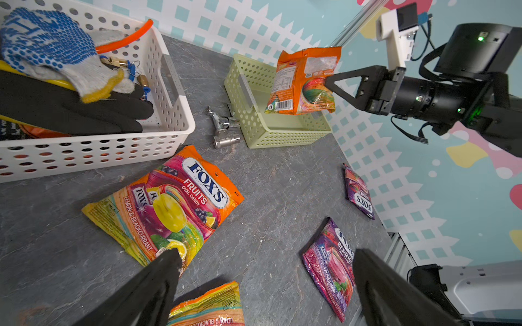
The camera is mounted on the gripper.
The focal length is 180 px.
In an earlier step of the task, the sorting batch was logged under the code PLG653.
Q1. What depth does the camera see the orange fruit bag at <302, 81> at in inches? A rough figure will do.
A1. About 14in.

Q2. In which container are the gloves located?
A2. In the white basket

Q3. Is the robot's tool lined up with the orange fruit bag at <302, 81>, allowing 1.6in of error? Write 1 for yes and 0 for no.
A3. 0

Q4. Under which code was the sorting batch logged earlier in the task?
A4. The sorting batch was logged under the code PLG653.

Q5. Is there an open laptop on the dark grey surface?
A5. No, there is no open laptop on the dark grey surface.

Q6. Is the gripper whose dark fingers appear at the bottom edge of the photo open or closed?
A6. The gripper at the bottom edge of the photo is open.

